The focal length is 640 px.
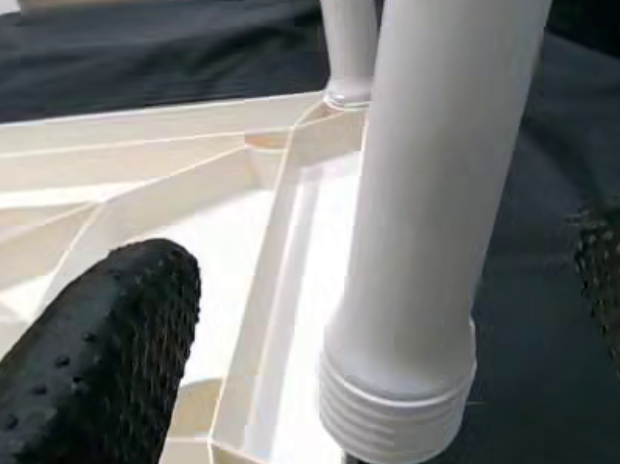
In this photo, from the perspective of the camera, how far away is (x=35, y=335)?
0.238 ft

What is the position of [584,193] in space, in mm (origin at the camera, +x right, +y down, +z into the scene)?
(181, -25, 401)

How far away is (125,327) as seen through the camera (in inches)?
3.00

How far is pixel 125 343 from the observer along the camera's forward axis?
2.93 inches

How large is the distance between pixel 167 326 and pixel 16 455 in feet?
0.103

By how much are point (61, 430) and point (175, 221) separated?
0.332 m

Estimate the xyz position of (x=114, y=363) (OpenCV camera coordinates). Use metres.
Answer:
(-0.022, 0.015, 0.072)

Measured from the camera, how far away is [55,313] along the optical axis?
7.6 centimetres

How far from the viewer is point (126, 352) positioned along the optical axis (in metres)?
0.075

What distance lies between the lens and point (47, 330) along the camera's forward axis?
0.073m

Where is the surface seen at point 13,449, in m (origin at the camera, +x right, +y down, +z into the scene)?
(-0.027, 0.020, 0.059)

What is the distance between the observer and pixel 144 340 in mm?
79

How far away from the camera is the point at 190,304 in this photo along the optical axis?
9.9 centimetres

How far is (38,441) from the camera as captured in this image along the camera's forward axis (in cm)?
6.0

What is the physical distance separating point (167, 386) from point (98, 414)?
0.72 inches
